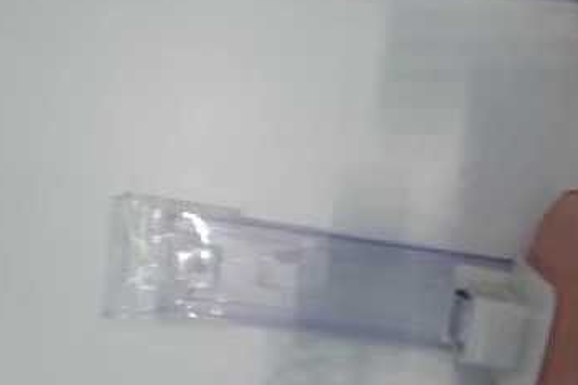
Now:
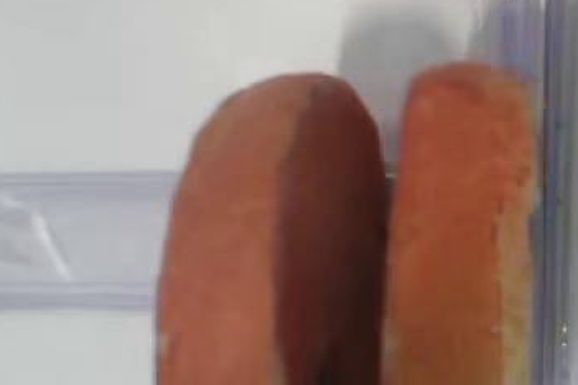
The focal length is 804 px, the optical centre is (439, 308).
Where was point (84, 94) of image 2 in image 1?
[374, 179]
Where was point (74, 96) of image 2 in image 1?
[367, 179]
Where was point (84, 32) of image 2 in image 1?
[390, 139]
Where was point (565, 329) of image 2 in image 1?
out of view
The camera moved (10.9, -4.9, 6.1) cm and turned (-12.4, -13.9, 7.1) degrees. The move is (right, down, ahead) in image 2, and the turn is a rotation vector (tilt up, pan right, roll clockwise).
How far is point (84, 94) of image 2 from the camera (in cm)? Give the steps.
In image 1: (374, 179)
Lens distortion: small
Corrected for the turn = (374, 179) rotated by (12.4, 13.9, -7.1) degrees = (545, -14)
Parallax in x = 545 - 84 = 461 px
Pixels from centre = 545 - 439 = 106 px
Depth = (focal length * move right - pixels from centre * move ahead) / parallax = (804 * 10.9 - 106 * 6.1) / 461 = (8763.6 - 646.6) / 461 = 8117 / 461 = 17.6 cm
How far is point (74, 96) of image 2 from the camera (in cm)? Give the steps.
In image 1: (367, 179)
Lens distortion: small
Corrected for the turn = (367, 179) rotated by (12.4, 13.9, -7.1) degrees = (537, -12)
Parallax in x = 537 - 74 = 463 px
Pixels from centre = 537 - 439 = 98 px
Depth = (focal length * move right - pixels from centre * move ahead) / parallax = (804 * 10.9 - 98 * 6.1) / 463 = (8763.6 - 597.8) / 463 = 8165.8 / 463 = 17.6 cm
